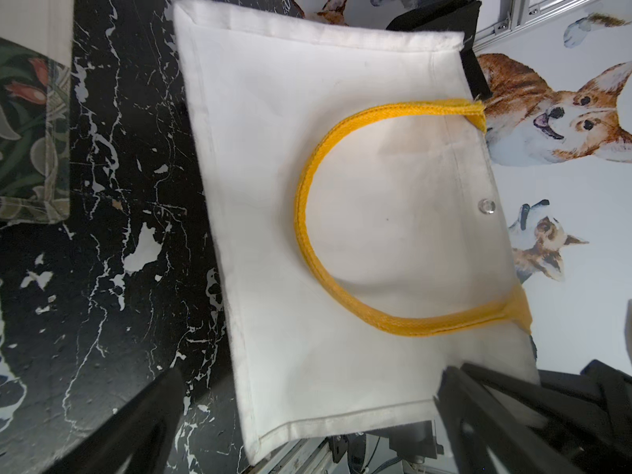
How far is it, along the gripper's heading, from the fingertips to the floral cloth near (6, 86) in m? 0.117
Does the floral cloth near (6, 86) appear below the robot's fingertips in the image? no
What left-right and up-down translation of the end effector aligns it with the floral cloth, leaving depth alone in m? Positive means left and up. [+0.184, +0.089]
